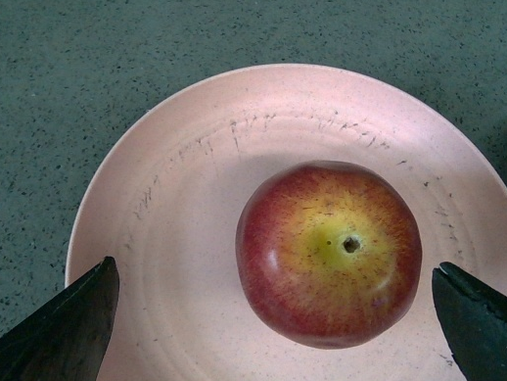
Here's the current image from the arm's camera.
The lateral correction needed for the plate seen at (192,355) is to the left.
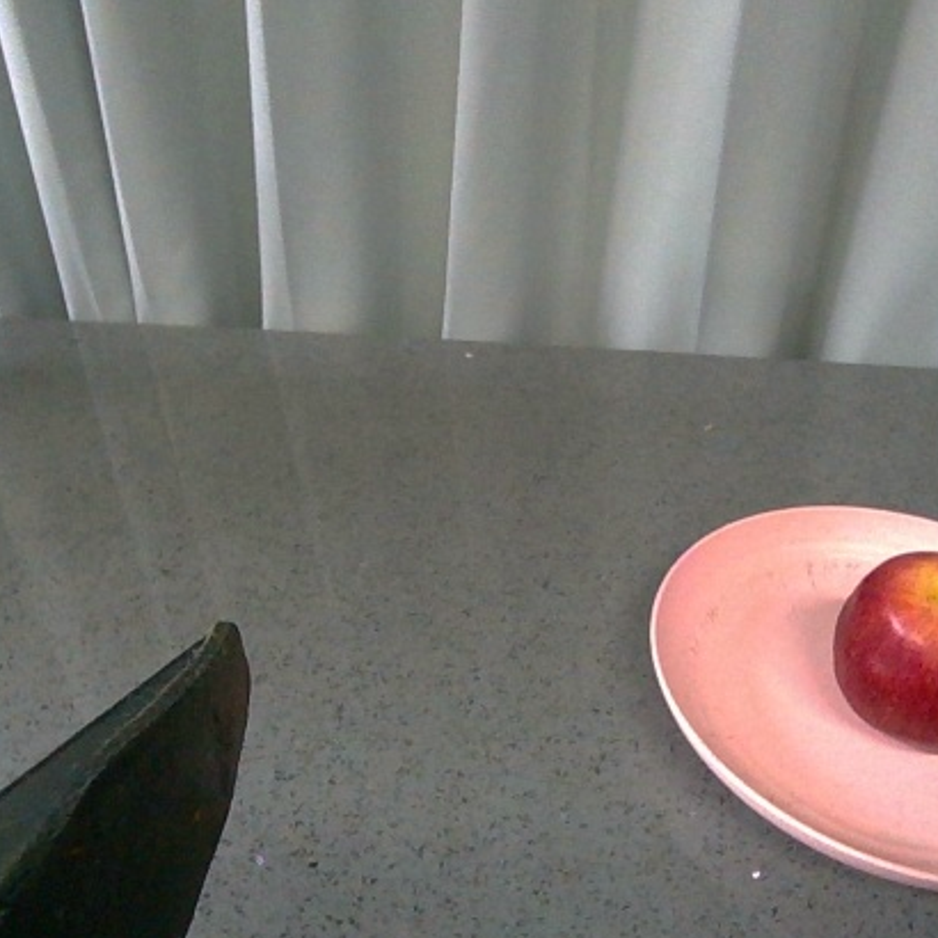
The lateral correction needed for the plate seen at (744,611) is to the right.
